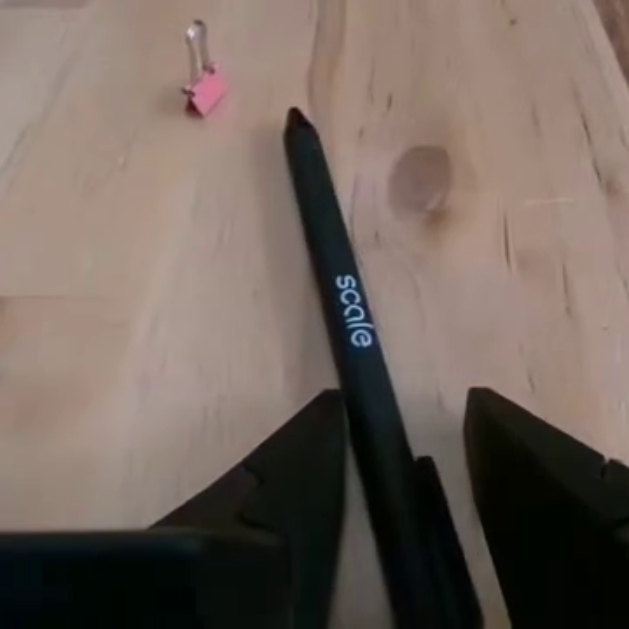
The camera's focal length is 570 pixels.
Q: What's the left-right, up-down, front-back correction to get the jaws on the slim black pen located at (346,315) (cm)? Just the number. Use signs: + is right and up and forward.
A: [-1.4, +1.4, +1.5]
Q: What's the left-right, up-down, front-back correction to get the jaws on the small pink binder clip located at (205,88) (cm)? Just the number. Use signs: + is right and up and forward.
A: [-5.9, +6.0, +8.6]
